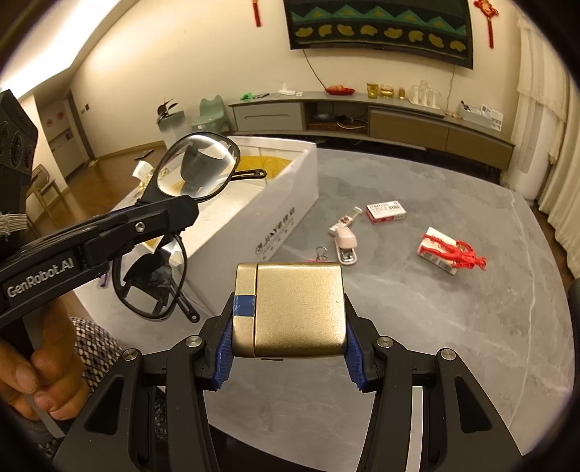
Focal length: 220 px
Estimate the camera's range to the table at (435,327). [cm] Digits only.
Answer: 23.3
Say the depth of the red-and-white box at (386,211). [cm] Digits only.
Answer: 38.0
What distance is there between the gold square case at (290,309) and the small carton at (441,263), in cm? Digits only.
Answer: 30.6
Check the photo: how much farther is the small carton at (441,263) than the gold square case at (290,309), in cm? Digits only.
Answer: 19.1
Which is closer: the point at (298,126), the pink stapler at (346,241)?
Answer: pink stapler at (346,241)
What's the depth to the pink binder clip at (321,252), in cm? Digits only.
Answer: 35.2
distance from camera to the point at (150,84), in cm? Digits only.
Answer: 194.9
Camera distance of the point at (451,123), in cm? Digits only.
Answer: 104.7
